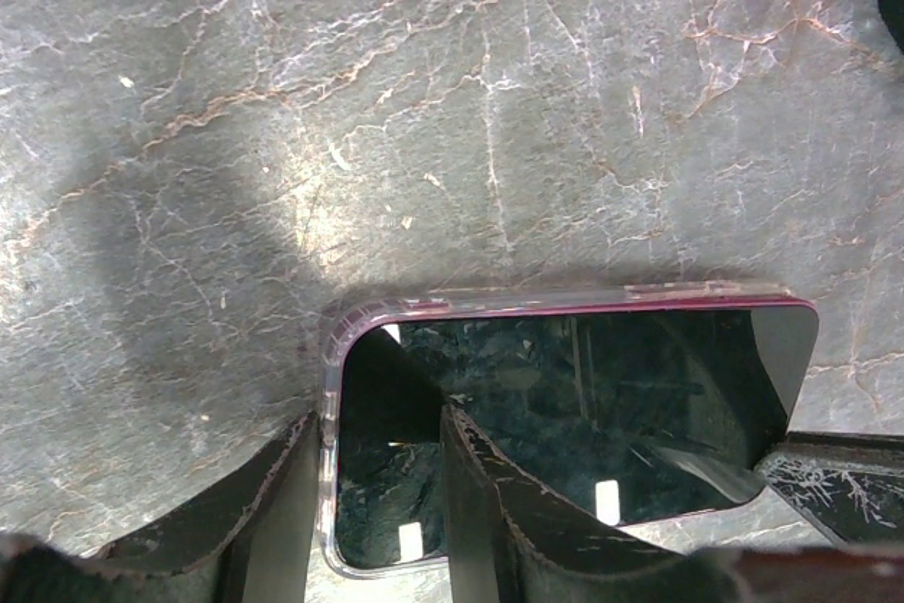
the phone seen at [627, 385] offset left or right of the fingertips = right 6.8 cm
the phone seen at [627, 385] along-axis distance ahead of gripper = 1.8 cm
